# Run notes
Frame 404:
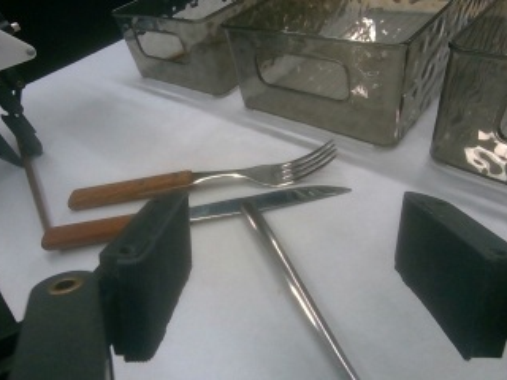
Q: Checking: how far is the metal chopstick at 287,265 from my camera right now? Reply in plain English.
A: From where the picture was taken, the metal chopstick at 287,265 is about 19.3 cm away.
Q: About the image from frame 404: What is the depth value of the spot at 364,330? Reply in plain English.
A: By my estimate, the spot at 364,330 is 16.0 cm from the camera.
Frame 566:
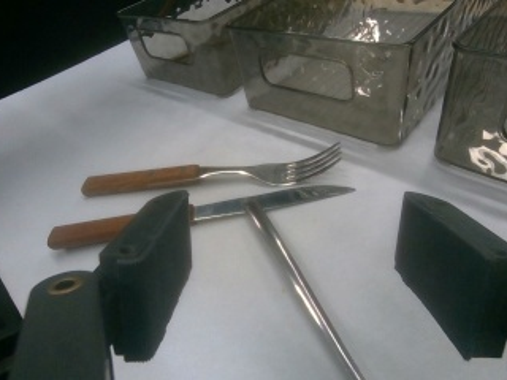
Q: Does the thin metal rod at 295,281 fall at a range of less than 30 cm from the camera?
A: Yep
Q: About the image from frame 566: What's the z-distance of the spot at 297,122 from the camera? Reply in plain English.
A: The range from the camera to the spot at 297,122 is 29.5 cm.
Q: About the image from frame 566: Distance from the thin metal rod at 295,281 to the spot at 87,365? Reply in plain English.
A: As the crow flies, the spot at 87,365 to the thin metal rod at 295,281 is 14.9 cm.
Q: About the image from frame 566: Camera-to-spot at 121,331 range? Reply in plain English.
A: Relative to the camera, the spot at 121,331 sits at a depth of 6.8 cm.
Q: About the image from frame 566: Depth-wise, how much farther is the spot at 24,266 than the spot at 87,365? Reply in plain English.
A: The extra depth of the spot at 24,266 over the spot at 87,365 is 18.9 cm.
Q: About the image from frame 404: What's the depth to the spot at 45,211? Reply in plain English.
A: The range from the camera to the spot at 45,211 is 27.3 cm.
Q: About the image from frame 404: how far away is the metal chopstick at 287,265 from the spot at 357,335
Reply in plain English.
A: The distance from the spot at 357,335 to the metal chopstick at 287,265 is 5.2 cm.
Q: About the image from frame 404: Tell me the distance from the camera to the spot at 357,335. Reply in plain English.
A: The range from the camera to the spot at 357,335 is 15.9 cm.
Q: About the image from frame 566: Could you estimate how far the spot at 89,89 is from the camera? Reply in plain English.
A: The picture puts the spot at 89,89 at a depth of 44.0 cm.
